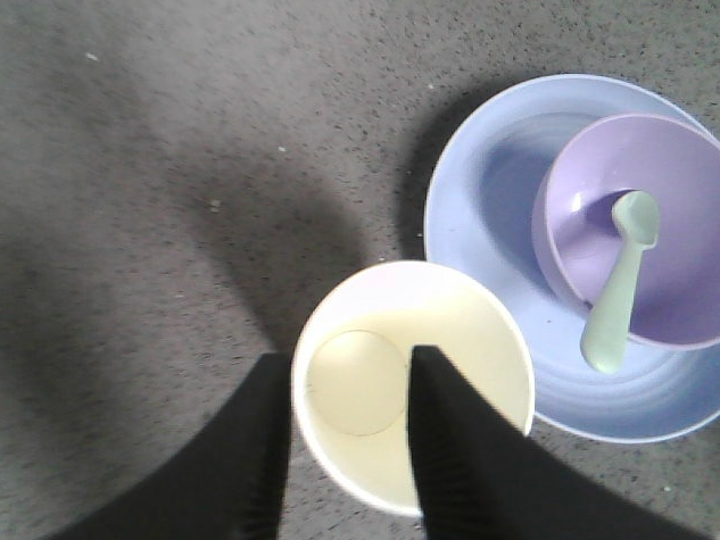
What distance is there between pixel [223, 312] and pixel [510, 193] (m)?
0.184 m
Estimate the distance that separates pixel [222, 258] and pixel [291, 504]. [m]
0.137 m
Find the real distance, not the image one, between pixel [357, 208] and pixel [85, 26]. [m]
0.196 m
Report the depth value at pixel [291, 504]. [m]
0.302 m
What's the distance from my viewpoint to pixel [357, 208] (m)?
0.335 m
From this vantage point, how far off is pixel [510, 193] (m)?
0.344 m
Let me know the depth of pixel [223, 312]. [m]
0.313 m
